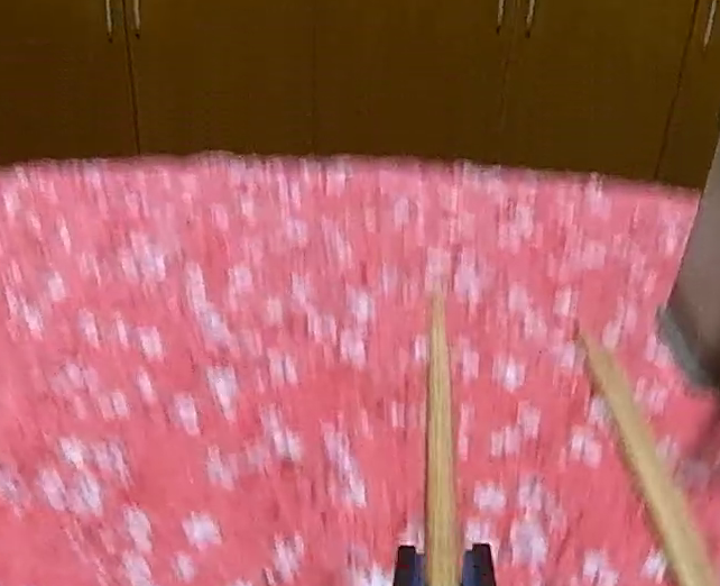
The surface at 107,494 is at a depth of 21 cm.
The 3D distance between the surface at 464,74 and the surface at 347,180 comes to 106 cm.
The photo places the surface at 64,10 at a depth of 123 cm.
